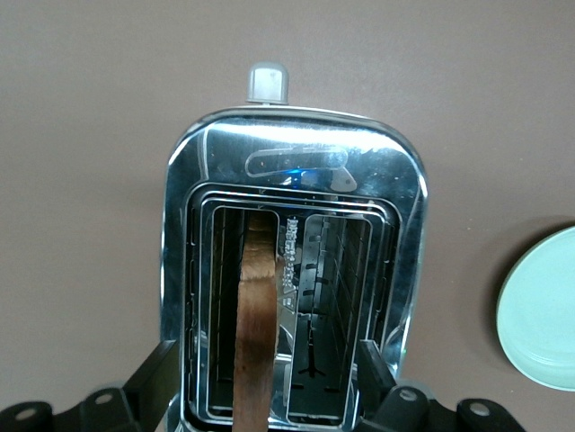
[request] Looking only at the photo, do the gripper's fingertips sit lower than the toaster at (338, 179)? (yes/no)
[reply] Yes.
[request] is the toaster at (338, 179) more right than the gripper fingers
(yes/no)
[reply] yes
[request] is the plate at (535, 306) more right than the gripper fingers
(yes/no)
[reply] yes
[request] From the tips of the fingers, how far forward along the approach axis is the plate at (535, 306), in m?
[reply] 0.222 m from the fingertips.
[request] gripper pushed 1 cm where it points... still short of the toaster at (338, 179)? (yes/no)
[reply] yes
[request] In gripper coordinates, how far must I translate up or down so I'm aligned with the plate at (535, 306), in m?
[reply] It's 0.055 m down in the gripper's frame.
